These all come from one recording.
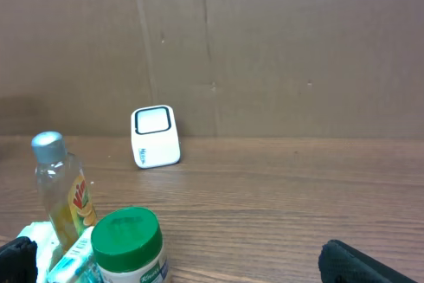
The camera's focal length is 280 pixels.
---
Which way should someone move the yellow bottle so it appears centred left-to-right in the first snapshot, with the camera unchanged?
right
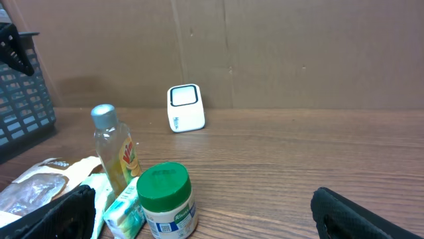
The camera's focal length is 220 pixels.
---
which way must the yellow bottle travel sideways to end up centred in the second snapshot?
right
